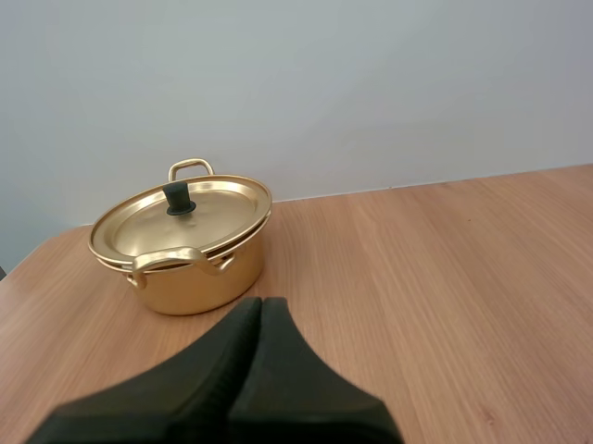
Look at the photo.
**Question:** Distance from camera: which is greater, pixel 478,239 or the pot located at 190,272?
A. the pot located at 190,272
B. pixel 478,239
**Answer:** B

**Question:** Is the separation between pixel 191,115 and the camera under 40in?
A. No
B. Yes
**Answer:** B

**Question:** In this picture, how far from the camera is pixel 577,106?
A. 18.0in
B. 12.6in
**Answer:** A

**Question:** how far pixel 222,252 from the pot located at 190,272
A. 2.5in
B. 0.6in
C. 1.2in
**Answer:** C

**Question:** How much distance lies between pixel 57,396 and pixel 191,115, point to point?
A. 23.4in
B. 12.5in
**Answer:** B

**Question:** Under 19in from the camera, pixel 130,277?
A. Yes
B. No
**Answer:** A

**Question:** What's the camera's distance to pixel 8,133?
A. 17.4in
B. 29.1in
**Answer:** A

